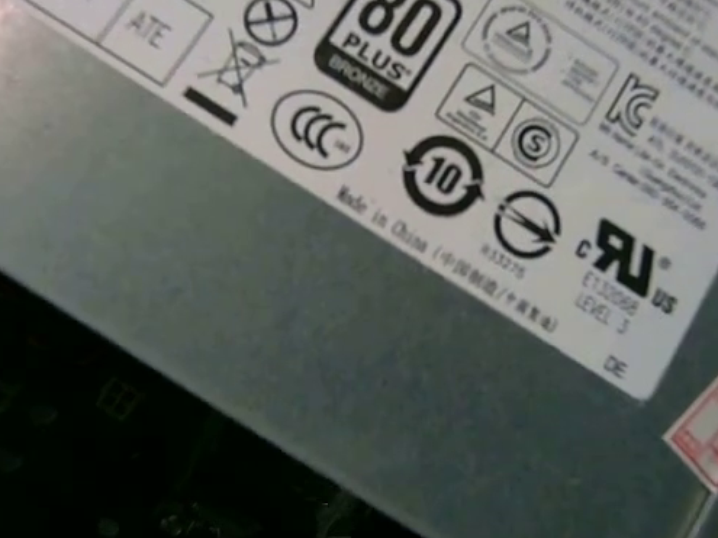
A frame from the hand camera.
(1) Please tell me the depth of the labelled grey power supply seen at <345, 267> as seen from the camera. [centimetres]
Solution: Roughly 5cm.
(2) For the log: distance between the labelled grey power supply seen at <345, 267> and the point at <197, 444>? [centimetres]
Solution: 15cm or so.
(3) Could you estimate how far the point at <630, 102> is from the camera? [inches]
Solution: The depth is 2in.
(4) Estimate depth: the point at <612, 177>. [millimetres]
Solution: 50mm.
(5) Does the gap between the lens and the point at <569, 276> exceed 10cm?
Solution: No.
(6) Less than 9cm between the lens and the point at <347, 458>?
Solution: Yes.
